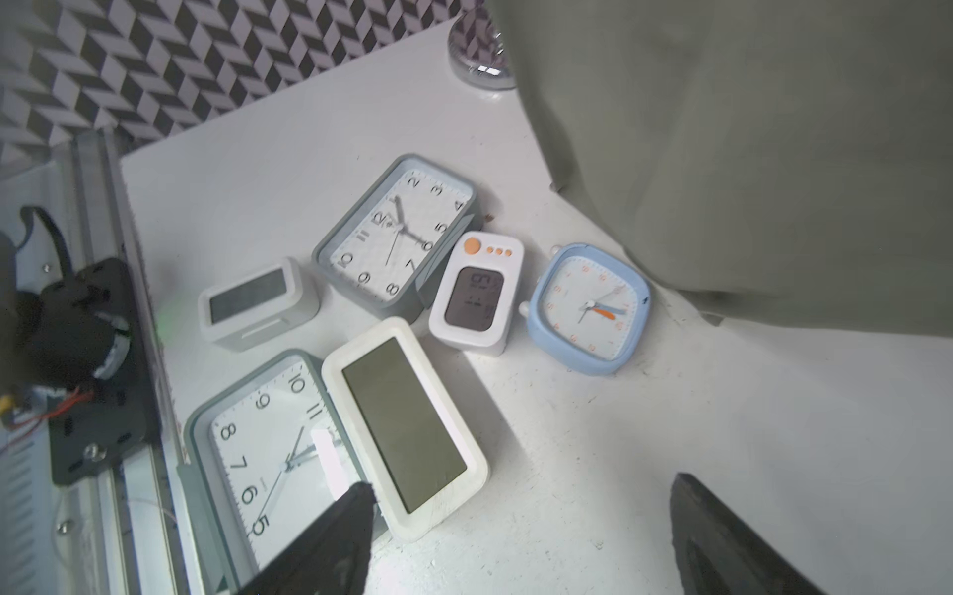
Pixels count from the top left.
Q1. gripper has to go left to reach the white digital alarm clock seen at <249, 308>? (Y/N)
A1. Y

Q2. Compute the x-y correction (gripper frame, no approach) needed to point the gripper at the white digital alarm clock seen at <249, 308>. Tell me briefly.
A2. Move the gripper 20.8 cm left and 4.3 cm down.

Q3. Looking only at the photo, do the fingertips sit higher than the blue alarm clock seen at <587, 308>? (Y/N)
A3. N.

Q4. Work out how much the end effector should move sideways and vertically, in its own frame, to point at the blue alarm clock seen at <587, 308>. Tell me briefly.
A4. Move 8.4 cm right and 4.5 cm down.

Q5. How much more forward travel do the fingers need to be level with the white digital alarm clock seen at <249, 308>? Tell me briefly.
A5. 19.1 cm in the pointing direction.

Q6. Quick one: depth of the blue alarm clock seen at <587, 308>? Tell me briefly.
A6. About 29.1 cm from the camera.

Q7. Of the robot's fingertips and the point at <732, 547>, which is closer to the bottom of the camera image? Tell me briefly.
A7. The point at <732, 547> is closer to the bottom edge than the robot's fingertips.

